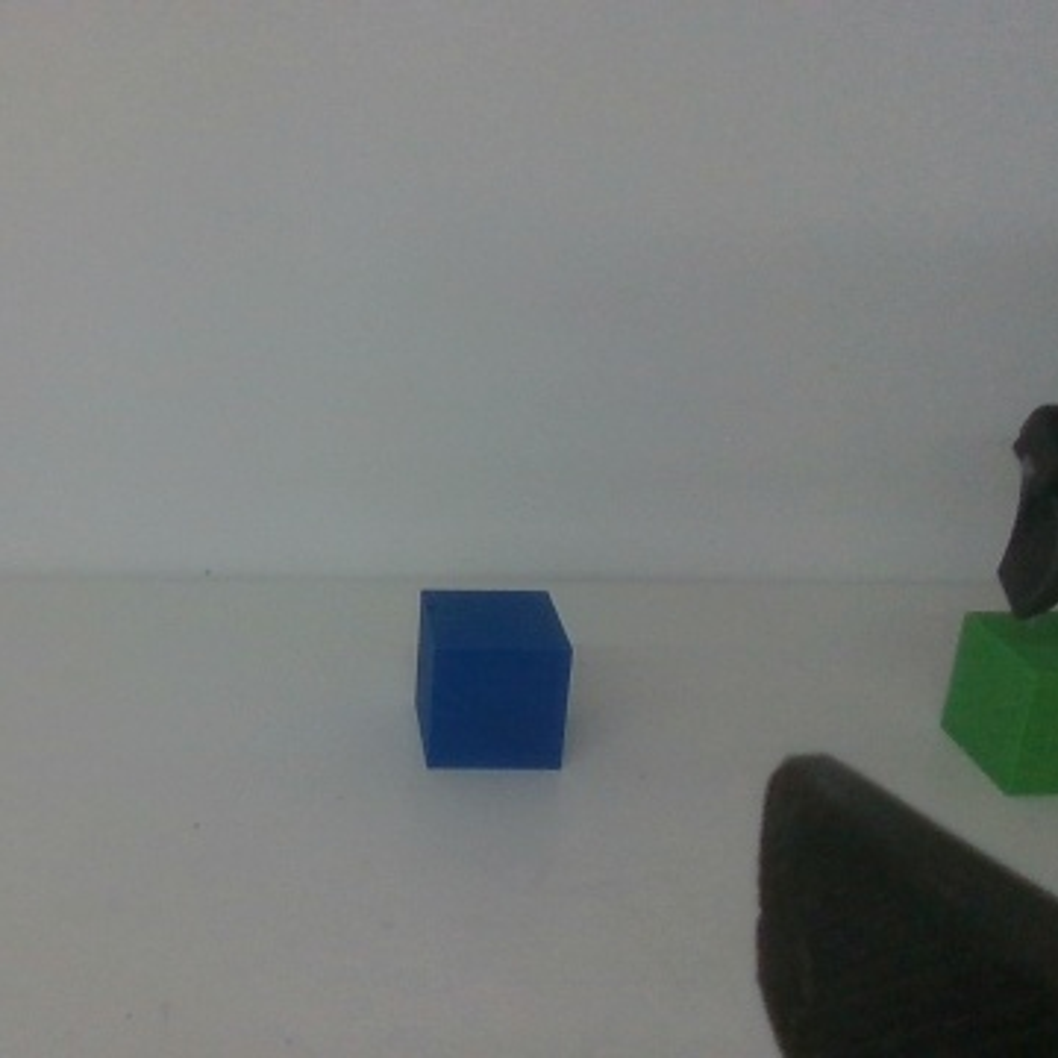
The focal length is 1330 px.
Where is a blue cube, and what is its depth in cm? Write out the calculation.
Pixel: (492, 677)
Edge pixels: (493, 592), (493, 768)
Span in pixels = 768 - 592 = 176 px
Actual span ≈ 6.9 cm
Depth = focal length · actual span / span in pixels = 1330 · 6.9 / 176 = 52.1 cm
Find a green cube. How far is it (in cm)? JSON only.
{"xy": [1053, 700], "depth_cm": 46.8}
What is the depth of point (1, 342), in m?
0.616
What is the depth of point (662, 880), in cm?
43.9
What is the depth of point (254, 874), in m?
0.444
